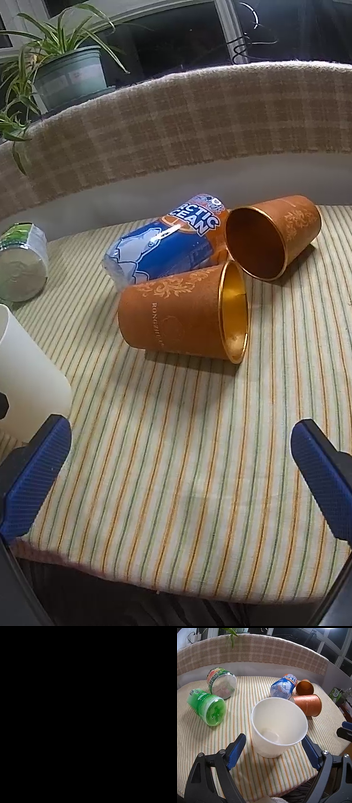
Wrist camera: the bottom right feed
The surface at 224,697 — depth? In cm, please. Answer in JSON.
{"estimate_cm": 21.7}

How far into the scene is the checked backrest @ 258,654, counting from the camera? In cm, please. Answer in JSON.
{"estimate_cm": 28.6}

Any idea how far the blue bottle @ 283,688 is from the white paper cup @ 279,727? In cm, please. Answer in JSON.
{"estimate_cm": 11.0}

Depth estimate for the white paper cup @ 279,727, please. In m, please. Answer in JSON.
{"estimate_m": 0.161}

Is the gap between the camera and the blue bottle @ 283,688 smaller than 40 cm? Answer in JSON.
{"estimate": true}

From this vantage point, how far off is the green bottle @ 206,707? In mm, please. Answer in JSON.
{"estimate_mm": 126}

